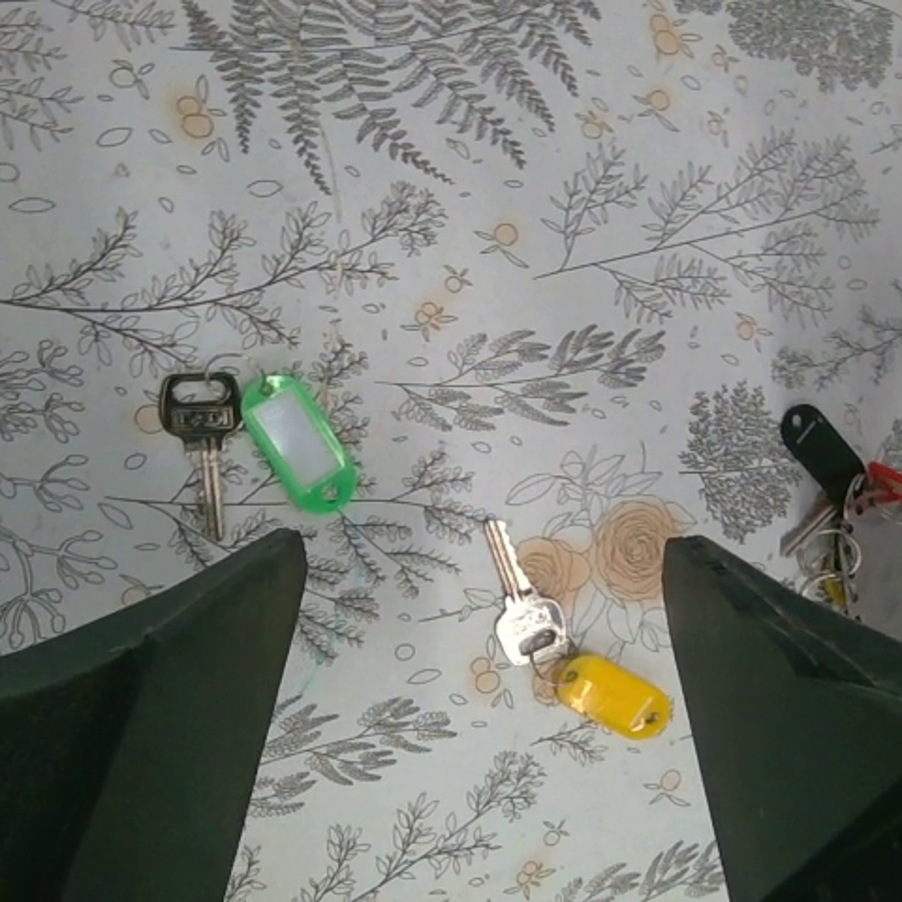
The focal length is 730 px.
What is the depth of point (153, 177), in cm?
22.4
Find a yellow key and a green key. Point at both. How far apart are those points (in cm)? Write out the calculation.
Yellow key: pixel (617, 692), depth: about 26.6 cm
Green key: pixel (297, 442), depth: about 23.3 cm
Difference in the image plane: about 14.0 cm
Depth difference = 26.6 - 23.3 = 3.3 cm
Distance = sqrt(difference in the image plane^2 + depth difference^2) = sqrt(14.0^2 + 3.3^2) = 14.4 cm
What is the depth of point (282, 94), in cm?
23.7
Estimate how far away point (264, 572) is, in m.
0.126
